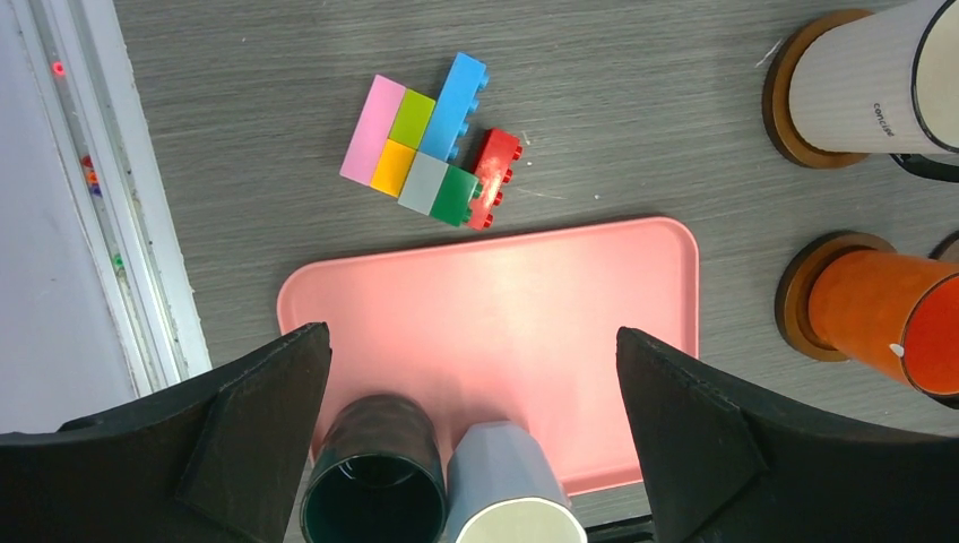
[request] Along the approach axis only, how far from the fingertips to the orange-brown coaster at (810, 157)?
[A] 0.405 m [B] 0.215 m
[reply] B
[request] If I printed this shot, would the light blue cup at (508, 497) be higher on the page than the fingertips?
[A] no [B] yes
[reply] A
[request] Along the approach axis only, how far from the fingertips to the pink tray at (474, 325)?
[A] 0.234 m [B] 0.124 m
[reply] B
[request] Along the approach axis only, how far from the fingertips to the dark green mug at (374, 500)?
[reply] 0.021 m
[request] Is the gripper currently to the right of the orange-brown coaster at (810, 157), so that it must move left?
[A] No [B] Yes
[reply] A
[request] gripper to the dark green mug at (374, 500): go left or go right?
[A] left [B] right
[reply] A
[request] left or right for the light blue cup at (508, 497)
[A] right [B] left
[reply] A
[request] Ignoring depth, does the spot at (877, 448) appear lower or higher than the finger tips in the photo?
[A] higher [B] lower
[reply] B
